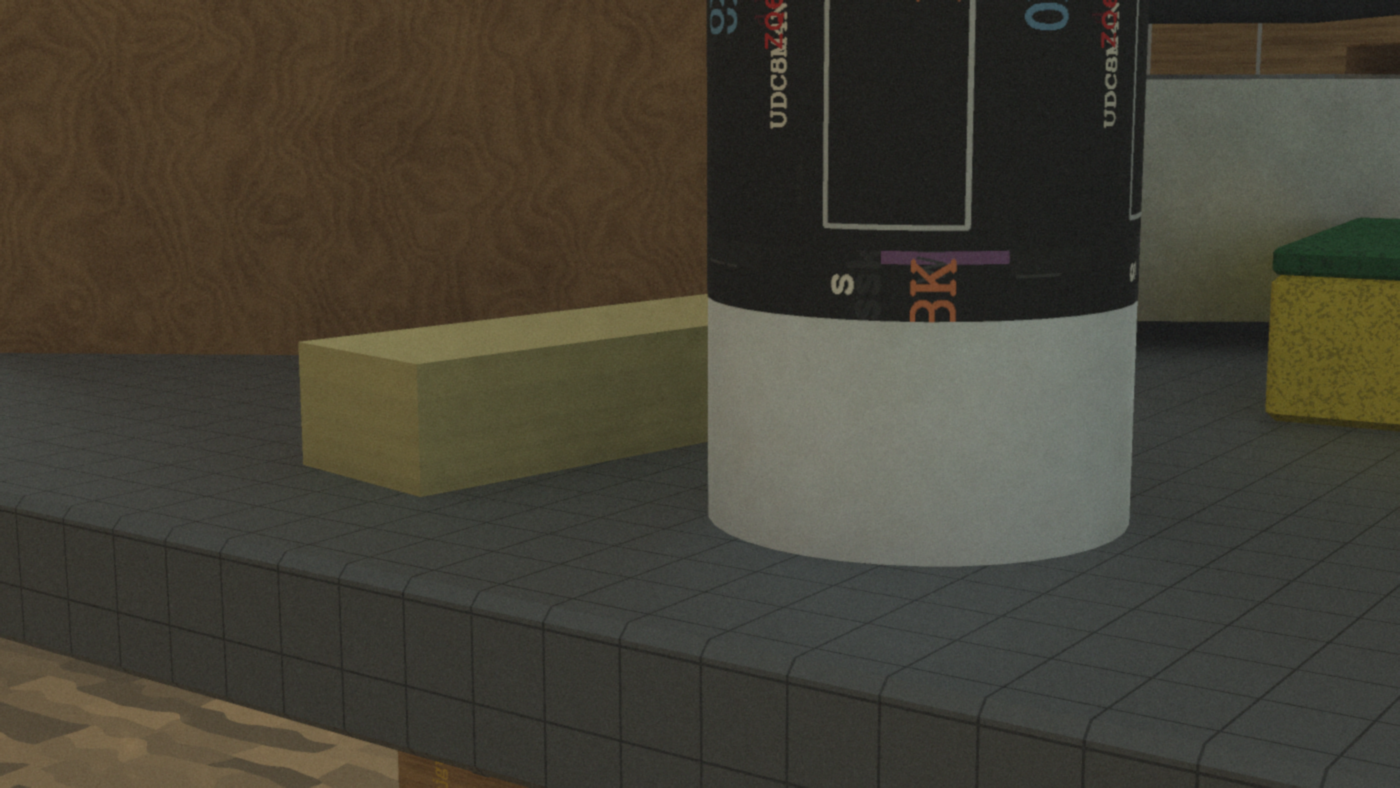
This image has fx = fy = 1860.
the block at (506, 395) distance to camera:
36.4 centimetres
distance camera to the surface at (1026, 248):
29.6 centimetres
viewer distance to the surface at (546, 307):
52.4 centimetres
